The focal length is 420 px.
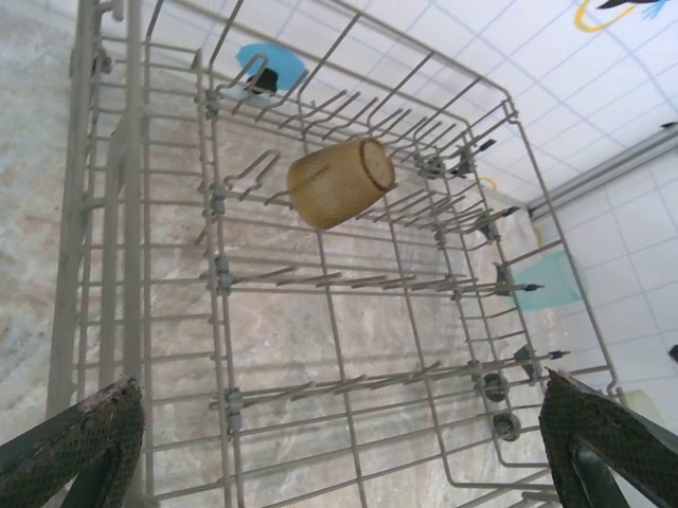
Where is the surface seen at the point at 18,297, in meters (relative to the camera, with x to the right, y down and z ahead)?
(-0.229, 0.030, 0.295)

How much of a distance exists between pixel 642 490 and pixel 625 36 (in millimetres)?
640

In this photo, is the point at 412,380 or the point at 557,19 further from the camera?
the point at 557,19

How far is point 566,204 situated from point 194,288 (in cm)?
76.4

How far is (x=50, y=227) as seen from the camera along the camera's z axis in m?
0.324

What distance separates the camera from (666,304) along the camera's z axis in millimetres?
676

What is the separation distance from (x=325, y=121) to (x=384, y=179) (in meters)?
0.239

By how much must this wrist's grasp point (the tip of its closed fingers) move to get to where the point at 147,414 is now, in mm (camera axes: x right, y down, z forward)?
(-146, 87, 217)

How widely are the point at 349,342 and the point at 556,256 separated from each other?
35.9 centimetres

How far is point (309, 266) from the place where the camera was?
1.497ft

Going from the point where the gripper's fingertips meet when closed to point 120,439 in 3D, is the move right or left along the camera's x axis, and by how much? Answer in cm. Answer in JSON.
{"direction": "left", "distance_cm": 4.7}

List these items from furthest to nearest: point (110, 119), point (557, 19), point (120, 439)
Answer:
point (557, 19)
point (110, 119)
point (120, 439)

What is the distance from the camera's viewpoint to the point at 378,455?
1.353ft

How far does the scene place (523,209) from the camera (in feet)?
2.846

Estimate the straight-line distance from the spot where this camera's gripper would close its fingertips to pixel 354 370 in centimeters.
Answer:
35.3

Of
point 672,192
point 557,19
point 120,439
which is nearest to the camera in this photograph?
point 120,439

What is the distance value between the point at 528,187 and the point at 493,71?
344 mm

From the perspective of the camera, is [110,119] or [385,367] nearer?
[110,119]

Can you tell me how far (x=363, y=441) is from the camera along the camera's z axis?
1.346ft

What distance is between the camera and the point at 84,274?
1.051ft

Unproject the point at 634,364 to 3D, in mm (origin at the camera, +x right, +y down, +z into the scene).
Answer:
(503, 184, 697)

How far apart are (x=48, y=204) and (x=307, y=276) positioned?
24.2 centimetres

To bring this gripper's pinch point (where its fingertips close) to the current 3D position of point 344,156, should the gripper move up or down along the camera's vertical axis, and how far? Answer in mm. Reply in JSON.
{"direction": "up", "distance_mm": 116}

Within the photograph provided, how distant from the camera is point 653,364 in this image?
0.677m

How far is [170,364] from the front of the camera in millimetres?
335

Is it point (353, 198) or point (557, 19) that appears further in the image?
point (557, 19)

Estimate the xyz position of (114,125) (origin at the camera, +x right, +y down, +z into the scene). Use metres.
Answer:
(-0.210, -0.123, 0.389)
